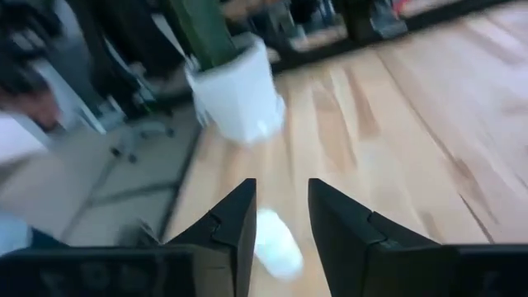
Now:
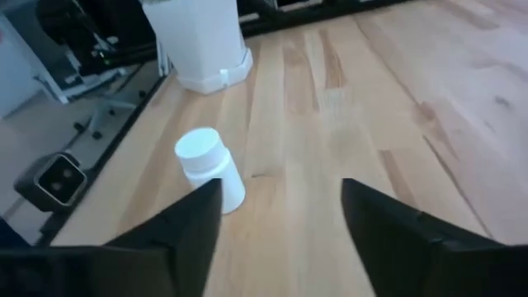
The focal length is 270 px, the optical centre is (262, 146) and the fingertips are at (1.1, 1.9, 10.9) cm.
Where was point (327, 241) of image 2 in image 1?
out of view
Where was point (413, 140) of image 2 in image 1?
[452, 201]
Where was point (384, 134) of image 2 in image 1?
[423, 193]
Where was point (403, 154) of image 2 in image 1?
[443, 216]
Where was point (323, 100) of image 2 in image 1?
[360, 153]
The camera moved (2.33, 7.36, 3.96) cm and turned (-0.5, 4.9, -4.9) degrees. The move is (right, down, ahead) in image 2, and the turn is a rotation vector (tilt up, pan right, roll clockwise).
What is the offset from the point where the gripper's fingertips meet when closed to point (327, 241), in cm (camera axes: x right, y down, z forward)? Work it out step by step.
Match in image 1: out of view, so can't triangulate
Depth by eye: about 19.6 cm
Right of the camera = (x - centre x) * depth / focal length = (327 - 262) * 19.6 / 270 = 4.7 cm
Down from the camera = (y - centre y) * depth / focal length = (241 - 146) * 19.6 / 270 = 6.9 cm
From the fingertips = (right, down, depth) - fingertips = (4.7, 6.9, 19.6) - (1.1, 1.9, 10.9) = (3.6, 5.0, 8.7) cm
Between the fingers? no
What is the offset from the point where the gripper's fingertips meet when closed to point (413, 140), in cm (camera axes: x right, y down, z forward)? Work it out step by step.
Match in image 1: (452, 201)
Lens distortion: small
With the camera's turn undone = (452, 201) rotated by (0.5, -4.9, 4.9) degrees = (414, 210)
Disparity in y = 210 - 140 = 70 px
Pixels from centre = 210 - 146 = 64 px
Depth = (focal length * move down - pixels from centre * move ahead) / disparity = (270 * 7.36 - 64 * 3.96) / 70 = (1987.2 - 253.44) / 70 = 1733.76 / 70 = 24.8 cm
Right of the camera: about 14.0 cm
Down from the camera: about -0.5 cm
From the fingertips = (right, down, depth) - fingertips = (14.0, -0.5, 24.8) - (1.1, 1.9, 10.9) = (12.9, -2.4, 13.9) cm
Between the fingers? no
